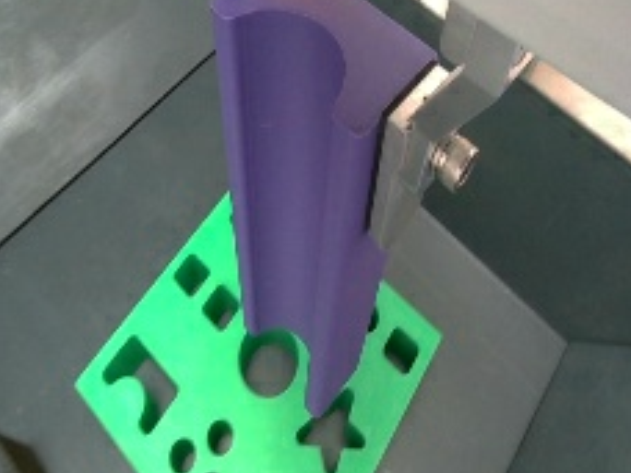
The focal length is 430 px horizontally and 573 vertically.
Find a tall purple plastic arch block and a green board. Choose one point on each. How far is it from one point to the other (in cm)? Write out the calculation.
Tall purple plastic arch block: pixel (311, 70), depth ≈ 14.2 cm
Green board: pixel (206, 413), depth ≈ 35.9 cm
Difference across the image ≈ 17.5 cm
Depth difference = 35.9 − 14.2 = 21.7 cm
Straight-line distance = √(difference across the image² + depth difference²) = √(17.5² + 21.7²) = 27.9 cm
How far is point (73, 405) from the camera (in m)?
0.41
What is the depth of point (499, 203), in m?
0.43
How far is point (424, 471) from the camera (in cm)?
38.9
